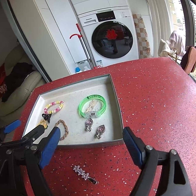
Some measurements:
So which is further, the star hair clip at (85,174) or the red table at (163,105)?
the red table
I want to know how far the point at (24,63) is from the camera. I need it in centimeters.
about 97.5 cm
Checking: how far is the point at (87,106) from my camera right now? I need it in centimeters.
about 27.2 cm
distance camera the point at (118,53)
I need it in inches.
about 43.0 in
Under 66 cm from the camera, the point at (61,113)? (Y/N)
Y
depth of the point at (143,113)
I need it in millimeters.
about 214 mm
